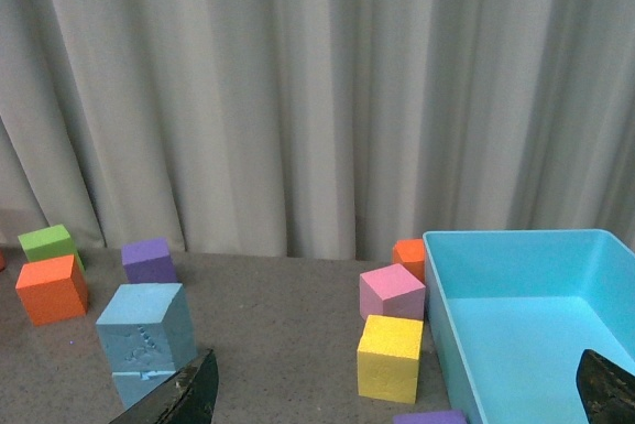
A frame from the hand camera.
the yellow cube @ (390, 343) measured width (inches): 2.3
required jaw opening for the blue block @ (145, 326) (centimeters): 8.6
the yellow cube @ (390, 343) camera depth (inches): 16.8
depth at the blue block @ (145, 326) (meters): 0.374
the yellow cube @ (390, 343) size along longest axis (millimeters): 83
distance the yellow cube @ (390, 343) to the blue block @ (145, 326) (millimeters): 222
